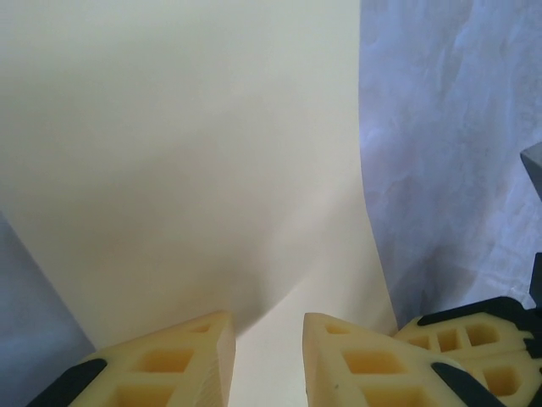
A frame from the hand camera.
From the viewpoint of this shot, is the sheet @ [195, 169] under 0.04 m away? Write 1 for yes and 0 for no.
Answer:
0
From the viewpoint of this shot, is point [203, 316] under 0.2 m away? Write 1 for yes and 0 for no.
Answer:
1
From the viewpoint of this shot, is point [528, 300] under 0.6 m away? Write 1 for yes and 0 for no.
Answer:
1
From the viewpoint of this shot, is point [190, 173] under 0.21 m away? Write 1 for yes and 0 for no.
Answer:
1
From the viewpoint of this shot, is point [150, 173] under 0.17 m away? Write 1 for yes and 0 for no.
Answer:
1
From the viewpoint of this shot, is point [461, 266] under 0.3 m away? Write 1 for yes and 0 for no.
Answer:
1
